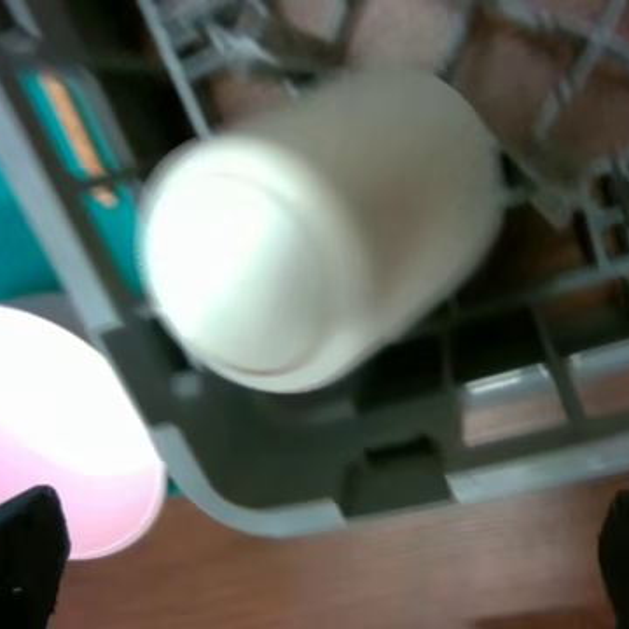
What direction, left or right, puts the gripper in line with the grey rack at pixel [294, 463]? left
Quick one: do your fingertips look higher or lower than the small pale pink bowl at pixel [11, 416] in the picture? lower
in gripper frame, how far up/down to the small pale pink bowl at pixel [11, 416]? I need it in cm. 8.3 centimeters down
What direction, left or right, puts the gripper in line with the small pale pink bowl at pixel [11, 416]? left
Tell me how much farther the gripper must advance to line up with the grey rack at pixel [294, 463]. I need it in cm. 6.2 centimeters
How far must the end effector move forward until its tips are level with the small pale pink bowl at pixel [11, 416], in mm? 146 millimeters
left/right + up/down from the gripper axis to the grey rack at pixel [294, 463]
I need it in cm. 1.1 centimeters left / 3.9 centimeters down
